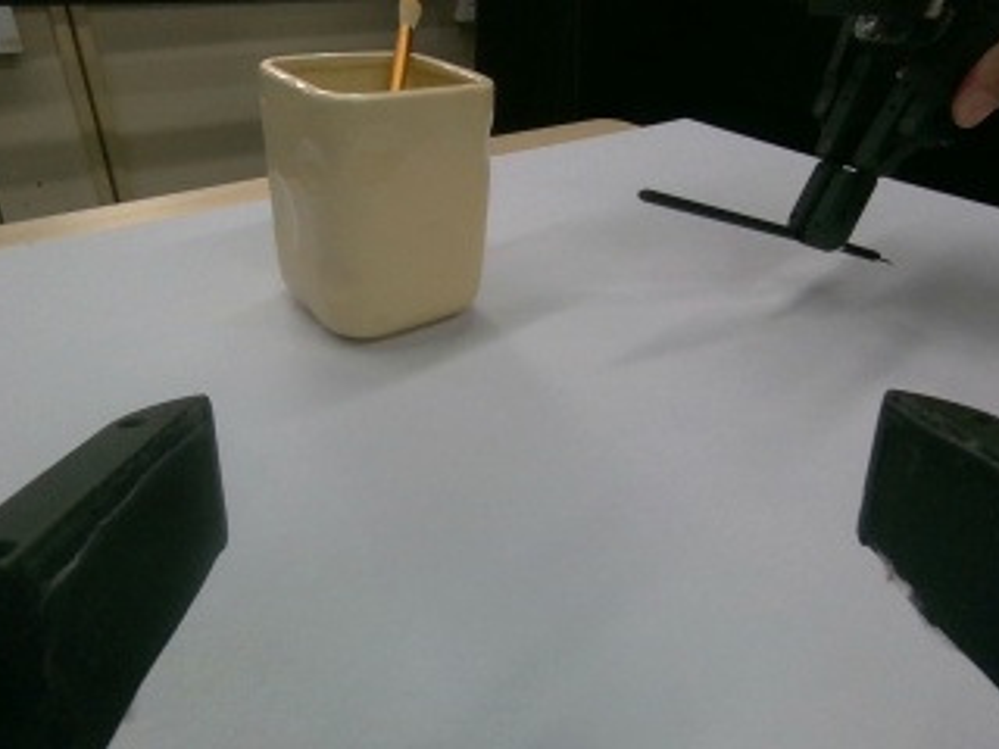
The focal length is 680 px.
1. longest dimension the cream square cup
(in meters) Leave out the unit.
0.137
